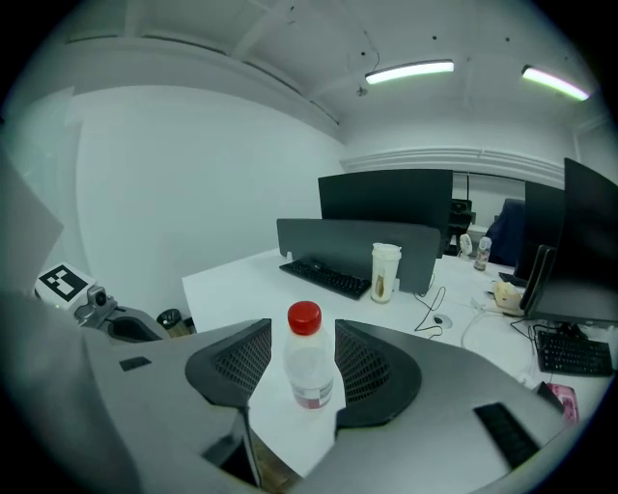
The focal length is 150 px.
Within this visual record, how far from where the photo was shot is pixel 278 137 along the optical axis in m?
1.655

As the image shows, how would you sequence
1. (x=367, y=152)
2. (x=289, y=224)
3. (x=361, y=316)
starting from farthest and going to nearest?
(x=367, y=152)
(x=289, y=224)
(x=361, y=316)

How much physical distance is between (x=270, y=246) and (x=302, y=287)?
1.286 meters

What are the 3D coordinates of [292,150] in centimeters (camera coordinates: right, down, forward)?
(-20.2, -137.0, 184.0)

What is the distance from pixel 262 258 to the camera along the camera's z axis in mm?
933

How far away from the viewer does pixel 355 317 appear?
0.397m

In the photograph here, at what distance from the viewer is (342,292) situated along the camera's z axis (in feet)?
1.665

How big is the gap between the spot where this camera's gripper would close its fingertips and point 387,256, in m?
0.374

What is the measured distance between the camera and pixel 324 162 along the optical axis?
236.1 cm

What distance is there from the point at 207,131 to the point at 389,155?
2819 mm

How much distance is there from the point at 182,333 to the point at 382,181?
1.891 m

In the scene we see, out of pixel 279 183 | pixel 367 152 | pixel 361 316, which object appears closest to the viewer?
pixel 361 316

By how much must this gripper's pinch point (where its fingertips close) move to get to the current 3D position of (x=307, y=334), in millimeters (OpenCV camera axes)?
(8, 25, 12)

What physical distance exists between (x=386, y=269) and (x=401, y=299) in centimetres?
16.3

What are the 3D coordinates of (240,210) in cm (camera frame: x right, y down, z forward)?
(-70.1, -38.6, 146.5)

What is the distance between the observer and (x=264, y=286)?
0.601m

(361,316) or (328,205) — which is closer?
(361,316)

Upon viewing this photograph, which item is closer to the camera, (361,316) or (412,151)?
(361,316)

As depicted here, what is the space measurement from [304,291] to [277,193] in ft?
5.013

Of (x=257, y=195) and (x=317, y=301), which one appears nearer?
(x=317, y=301)

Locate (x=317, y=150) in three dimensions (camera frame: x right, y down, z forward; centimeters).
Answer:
(18.2, -163.5, 219.7)

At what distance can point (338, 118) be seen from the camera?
2627 mm

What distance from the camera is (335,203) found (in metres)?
0.706

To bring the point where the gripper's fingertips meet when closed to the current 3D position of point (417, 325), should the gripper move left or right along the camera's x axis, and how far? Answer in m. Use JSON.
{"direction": "right", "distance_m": 0.323}

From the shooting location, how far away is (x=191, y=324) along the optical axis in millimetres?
1188

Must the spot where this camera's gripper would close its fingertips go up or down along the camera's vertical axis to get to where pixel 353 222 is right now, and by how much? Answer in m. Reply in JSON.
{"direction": "up", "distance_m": 0.148}

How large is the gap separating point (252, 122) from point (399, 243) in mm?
1986
